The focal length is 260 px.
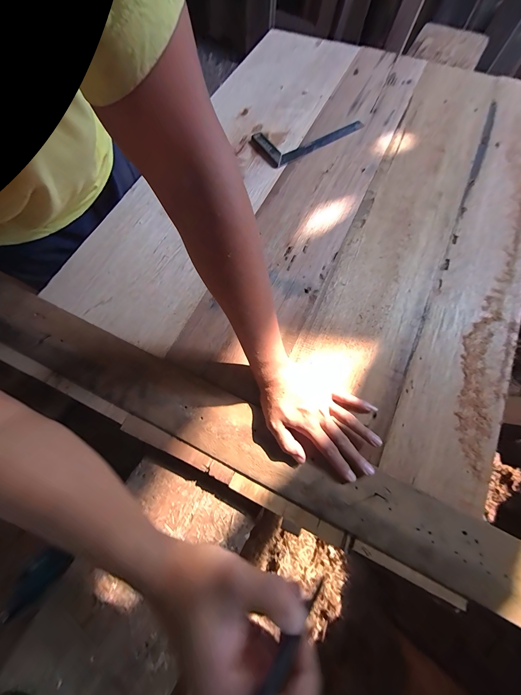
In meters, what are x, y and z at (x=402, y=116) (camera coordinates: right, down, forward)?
(0.347, -0.564, 0.629)

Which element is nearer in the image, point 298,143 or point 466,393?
point 466,393

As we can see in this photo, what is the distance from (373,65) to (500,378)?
86.8 centimetres

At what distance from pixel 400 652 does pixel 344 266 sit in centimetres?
80.5

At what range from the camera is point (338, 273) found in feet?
1.611

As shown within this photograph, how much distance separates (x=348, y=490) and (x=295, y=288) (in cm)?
33.7

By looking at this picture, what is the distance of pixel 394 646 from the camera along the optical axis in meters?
0.546

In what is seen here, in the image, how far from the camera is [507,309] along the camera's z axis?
1.499 feet

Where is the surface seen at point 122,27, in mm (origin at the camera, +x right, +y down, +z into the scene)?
(-74, -172, 138)

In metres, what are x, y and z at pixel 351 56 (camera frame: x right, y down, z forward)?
(0.255, -0.816, 0.722)

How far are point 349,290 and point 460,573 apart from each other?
0.434 meters

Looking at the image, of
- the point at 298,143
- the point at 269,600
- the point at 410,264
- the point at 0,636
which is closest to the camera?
the point at 269,600

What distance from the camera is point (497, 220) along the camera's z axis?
522 millimetres

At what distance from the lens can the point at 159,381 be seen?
1.353 ft

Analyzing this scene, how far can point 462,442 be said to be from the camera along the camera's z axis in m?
0.390

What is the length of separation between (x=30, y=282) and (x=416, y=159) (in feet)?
2.898

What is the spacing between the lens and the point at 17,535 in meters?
1.038

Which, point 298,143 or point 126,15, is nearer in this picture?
point 126,15

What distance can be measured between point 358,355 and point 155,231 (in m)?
0.465

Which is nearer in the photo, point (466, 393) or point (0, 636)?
point (466, 393)

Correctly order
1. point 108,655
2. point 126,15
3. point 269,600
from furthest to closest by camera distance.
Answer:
point 108,655 > point 269,600 > point 126,15

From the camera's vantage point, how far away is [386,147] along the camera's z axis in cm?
59.9

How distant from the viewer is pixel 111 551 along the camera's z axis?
0.216 m
